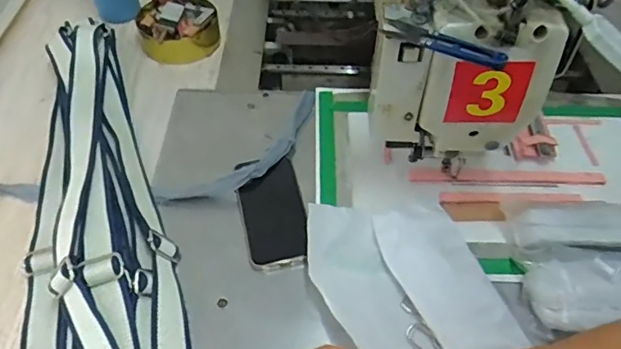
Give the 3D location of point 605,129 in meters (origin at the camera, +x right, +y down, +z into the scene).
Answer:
(0.406, -0.063, 0.699)

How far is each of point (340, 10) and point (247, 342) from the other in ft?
1.973

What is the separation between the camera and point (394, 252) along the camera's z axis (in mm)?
550

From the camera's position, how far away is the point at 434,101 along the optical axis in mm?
475

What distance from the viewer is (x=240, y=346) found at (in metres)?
0.504

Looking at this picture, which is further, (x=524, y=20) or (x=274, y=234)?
(x=274, y=234)

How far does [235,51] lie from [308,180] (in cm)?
27.8

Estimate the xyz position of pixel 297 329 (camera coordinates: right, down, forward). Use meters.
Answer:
(-0.013, 0.156, 0.519)

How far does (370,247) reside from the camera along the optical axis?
1.838 ft

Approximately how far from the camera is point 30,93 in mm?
719

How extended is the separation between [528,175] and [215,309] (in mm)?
407

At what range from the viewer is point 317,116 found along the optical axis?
691 mm

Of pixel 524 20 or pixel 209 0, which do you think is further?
pixel 209 0

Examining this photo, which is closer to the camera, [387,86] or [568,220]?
[387,86]

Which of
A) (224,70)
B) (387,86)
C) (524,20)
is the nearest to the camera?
(524,20)

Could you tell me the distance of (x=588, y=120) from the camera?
70.8 centimetres

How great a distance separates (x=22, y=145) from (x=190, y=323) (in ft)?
1.135

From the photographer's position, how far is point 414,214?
22.48 inches

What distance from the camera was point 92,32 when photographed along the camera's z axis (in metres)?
0.705

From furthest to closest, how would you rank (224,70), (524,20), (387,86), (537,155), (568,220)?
(224,70) → (537,155) → (568,220) → (387,86) → (524,20)

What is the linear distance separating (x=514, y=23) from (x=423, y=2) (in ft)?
0.259

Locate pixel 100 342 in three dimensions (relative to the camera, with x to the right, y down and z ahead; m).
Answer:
(-0.192, 0.154, 0.474)

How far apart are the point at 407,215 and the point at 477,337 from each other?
0.147 m
